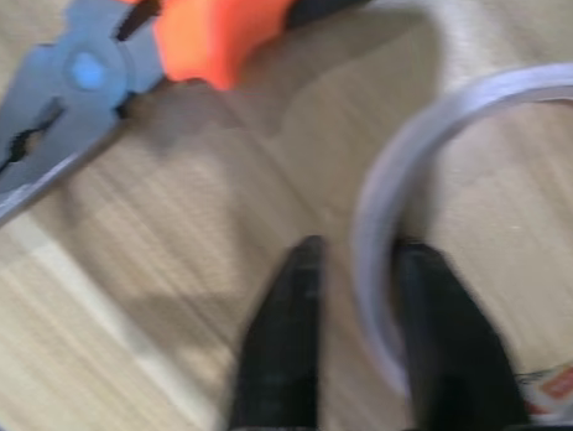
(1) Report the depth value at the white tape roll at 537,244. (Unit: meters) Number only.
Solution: 0.113
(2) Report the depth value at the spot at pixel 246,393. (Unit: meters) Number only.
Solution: 0.079
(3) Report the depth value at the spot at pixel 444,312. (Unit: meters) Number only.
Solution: 0.091
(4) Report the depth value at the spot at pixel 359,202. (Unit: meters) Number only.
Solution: 0.115
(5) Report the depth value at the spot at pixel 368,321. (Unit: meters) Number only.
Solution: 0.109
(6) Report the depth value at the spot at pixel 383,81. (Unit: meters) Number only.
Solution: 0.108
